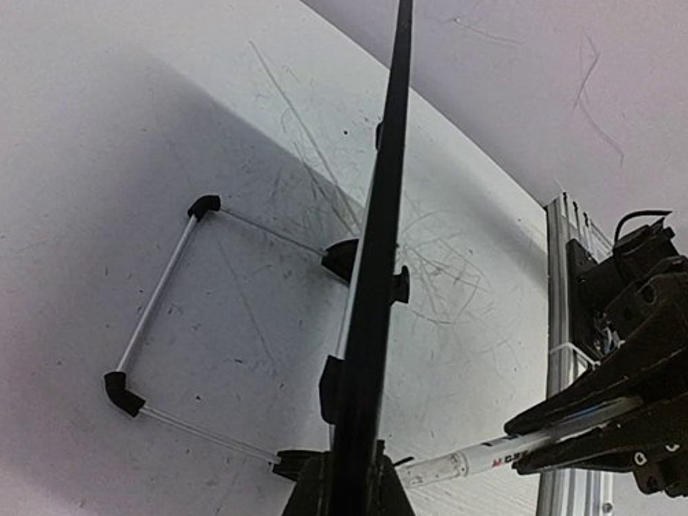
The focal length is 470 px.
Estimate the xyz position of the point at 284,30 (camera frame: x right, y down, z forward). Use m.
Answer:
(-0.071, -0.266, 0.503)

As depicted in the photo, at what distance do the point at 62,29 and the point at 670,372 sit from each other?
467 millimetres

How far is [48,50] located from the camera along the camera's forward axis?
29.4 centimetres

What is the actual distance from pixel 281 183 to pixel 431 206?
17.7cm

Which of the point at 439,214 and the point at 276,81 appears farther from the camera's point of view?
the point at 439,214

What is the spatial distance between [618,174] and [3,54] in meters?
0.763

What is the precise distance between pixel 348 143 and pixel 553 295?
31.4cm

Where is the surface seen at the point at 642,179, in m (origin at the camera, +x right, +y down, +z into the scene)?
(0.454, -0.115, 0.604)

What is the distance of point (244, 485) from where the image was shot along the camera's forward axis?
23.1cm

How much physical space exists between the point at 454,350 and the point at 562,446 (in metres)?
0.237

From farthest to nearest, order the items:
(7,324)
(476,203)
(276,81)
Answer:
(476,203) > (276,81) > (7,324)

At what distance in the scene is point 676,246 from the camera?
0.430 meters

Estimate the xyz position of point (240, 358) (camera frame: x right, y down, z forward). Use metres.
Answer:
(-0.062, 0.060, 0.271)

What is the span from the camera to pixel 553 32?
52.6 cm

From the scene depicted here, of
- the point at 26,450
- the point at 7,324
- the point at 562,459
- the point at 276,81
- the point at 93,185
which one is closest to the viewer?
the point at 562,459

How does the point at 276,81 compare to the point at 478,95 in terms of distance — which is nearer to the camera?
the point at 276,81

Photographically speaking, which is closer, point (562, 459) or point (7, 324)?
point (562, 459)

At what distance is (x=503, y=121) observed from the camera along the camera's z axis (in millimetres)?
626

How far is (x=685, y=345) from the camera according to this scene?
14.5 cm

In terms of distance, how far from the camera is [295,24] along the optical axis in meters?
0.527

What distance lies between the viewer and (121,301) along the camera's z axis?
0.245 metres

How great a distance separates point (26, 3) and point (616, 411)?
1.640 ft

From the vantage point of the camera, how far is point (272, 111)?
40.8 cm
